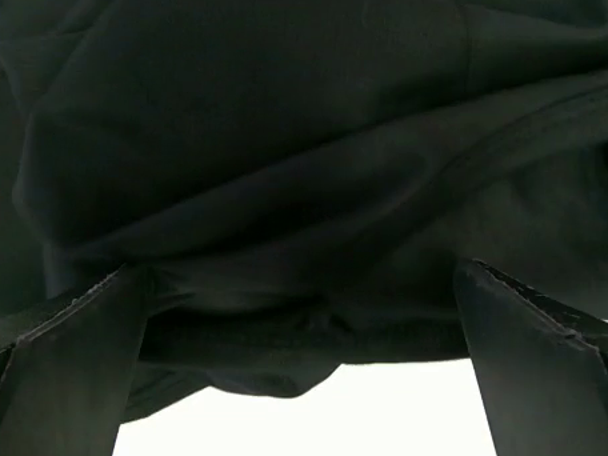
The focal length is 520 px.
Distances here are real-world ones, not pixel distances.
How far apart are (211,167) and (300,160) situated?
0.077 ft

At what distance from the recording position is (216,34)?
0.129 meters

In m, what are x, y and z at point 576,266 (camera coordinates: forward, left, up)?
(0.146, -0.078, -0.011)

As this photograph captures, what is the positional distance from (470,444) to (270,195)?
0.191 metres

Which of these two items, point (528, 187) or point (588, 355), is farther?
point (528, 187)

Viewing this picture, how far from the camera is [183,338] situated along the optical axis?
15.1cm

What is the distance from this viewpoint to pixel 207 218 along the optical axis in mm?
130

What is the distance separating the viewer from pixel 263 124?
130mm

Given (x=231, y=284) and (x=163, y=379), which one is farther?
(x=163, y=379)

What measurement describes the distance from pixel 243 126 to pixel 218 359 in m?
0.067

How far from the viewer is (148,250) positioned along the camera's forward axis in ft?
0.436

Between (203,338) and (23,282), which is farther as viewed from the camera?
(23,282)

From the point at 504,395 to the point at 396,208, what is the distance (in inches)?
1.96

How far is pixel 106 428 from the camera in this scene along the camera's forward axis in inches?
4.61

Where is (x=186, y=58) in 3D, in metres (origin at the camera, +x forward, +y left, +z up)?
(0.129, 0.030, 0.043)

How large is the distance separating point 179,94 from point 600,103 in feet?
0.358

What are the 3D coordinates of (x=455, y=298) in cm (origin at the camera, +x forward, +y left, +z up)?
(14.7, -4.3, -2.0)

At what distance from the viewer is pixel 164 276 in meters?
0.138

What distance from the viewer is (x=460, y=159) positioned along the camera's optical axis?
0.130 metres

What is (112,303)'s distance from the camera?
119 millimetres

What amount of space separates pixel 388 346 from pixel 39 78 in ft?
0.406

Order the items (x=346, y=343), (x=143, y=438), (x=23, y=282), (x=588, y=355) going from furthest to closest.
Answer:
1. (x=143, y=438)
2. (x=23, y=282)
3. (x=346, y=343)
4. (x=588, y=355)

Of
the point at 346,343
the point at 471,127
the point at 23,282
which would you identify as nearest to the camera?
the point at 471,127
